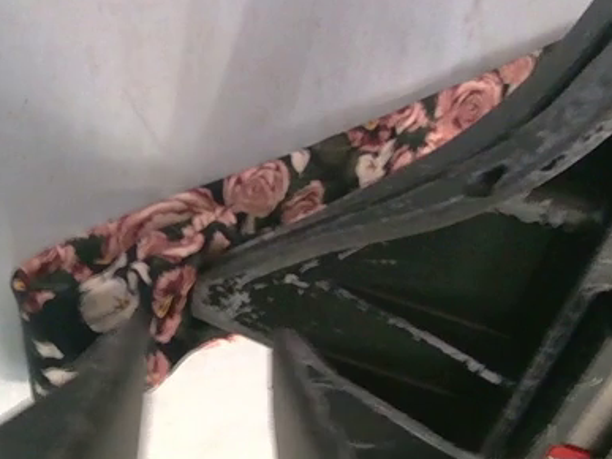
**Question:** What is the depth value of the point at <494, 34>, in cm? Roughly is fine.
**Answer:** 27 cm.

**Question:** Let me check the distance from the point at <98, 453> to the point at <163, 331>. Report lengths in cm. Roughly is fine.
**Answer:** 8 cm.

**Question:** What's the range from the camera to the point at <116, 214>, in cm? Roughly is fine.
**Answer:** 17 cm.

**Question:** So which is further, the point at <543, 352> or the point at <163, 331>?
**Answer:** The point at <163, 331>.

**Question:** What's the z-distance of the point at <374, 367> from the camera, in cm? Roughly is fine.
**Answer:** 17 cm.

